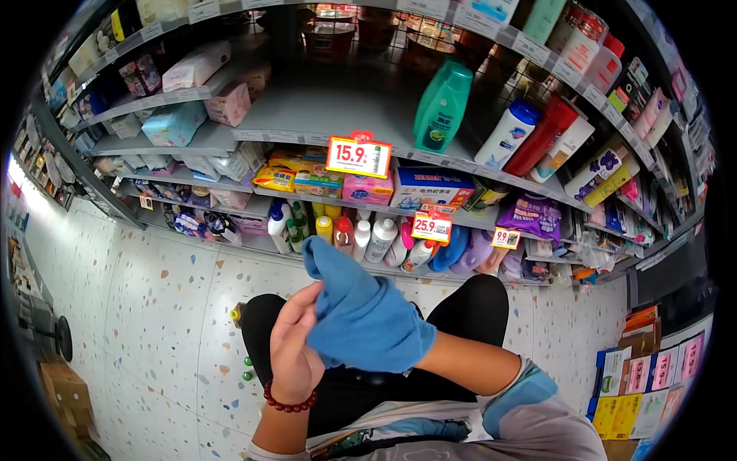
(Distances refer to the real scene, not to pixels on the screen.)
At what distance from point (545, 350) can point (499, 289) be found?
952 millimetres

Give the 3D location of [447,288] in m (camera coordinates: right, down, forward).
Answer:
(0.363, 0.264, 0.982)

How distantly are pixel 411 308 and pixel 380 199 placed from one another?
31.3cm

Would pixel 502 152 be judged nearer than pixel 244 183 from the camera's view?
Yes

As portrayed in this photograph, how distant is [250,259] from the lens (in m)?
0.917

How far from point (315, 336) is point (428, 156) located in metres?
0.327

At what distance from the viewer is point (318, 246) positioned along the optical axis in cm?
25.0

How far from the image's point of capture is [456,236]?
738 mm

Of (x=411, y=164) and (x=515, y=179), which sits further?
(x=411, y=164)

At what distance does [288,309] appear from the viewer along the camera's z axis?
0.796ft

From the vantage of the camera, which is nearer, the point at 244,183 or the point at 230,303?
the point at 244,183

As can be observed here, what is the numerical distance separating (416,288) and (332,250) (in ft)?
2.567

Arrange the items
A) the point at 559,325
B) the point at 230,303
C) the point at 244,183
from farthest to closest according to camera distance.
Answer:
the point at 559,325
the point at 230,303
the point at 244,183

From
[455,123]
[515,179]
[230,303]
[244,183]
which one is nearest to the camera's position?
[455,123]

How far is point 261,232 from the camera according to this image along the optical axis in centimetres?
84.8

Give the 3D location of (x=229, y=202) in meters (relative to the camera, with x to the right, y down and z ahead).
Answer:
(-0.399, -0.078, 0.614)

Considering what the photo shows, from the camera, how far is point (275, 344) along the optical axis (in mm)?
231

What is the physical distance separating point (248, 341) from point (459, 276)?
78.4 cm

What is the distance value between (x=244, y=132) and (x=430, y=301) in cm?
88.9

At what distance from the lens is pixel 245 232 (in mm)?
830

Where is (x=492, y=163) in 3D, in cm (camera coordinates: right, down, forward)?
(23.0, -11.8, 37.3)

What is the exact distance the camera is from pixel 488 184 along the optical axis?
1.651ft

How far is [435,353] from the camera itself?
0.259m
